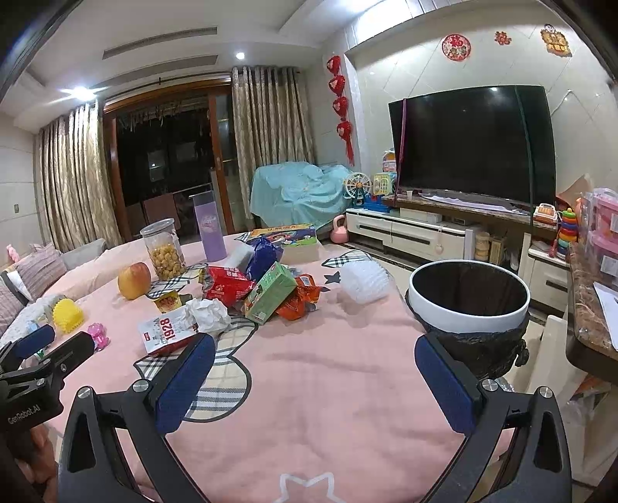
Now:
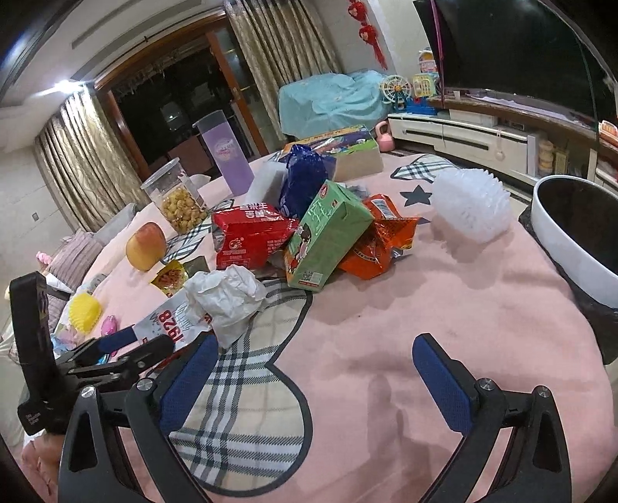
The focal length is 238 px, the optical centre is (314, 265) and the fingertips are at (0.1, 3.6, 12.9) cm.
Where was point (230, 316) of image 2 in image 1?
[211, 325]
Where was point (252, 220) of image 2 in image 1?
[230, 277]
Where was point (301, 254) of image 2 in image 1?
[255, 300]
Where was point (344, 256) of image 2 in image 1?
[279, 305]
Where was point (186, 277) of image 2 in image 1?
[180, 303]
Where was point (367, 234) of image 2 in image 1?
[293, 294]
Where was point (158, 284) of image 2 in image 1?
[158, 304]
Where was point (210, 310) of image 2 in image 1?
[200, 320]
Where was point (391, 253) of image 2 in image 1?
[305, 305]
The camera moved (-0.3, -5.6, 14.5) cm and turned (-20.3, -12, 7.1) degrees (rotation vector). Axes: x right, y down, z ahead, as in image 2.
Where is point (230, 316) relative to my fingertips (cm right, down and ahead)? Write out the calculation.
In image 1: (211, 325)
Lens distortion: too large to triangulate
Depth ≈ 17.6 cm
Right of the camera ≈ -6.6 cm
Down from the camera ≈ 4.0 cm
Offset = (right, down, depth) - fingertips = (-6.6, 4.0, 17.6) - (0.1, 3.6, 12.9) = (-6.7, 0.4, 4.7) cm
Would closing now pinch that exact spot? no
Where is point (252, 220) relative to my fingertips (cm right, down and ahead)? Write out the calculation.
In image 1: (230, 277)
Lens distortion: too large to triangulate
Depth ≈ 20.3 cm
Right of the camera ≈ -5.4 cm
Down from the camera ≈ -4.0 cm
Offset = (right, down, depth) - fingertips = (-5.4, -4.0, 20.3) - (0.1, 3.6, 12.9) = (-5.5, -7.6, 7.4) cm
Would closing now pinch that exact spot? no
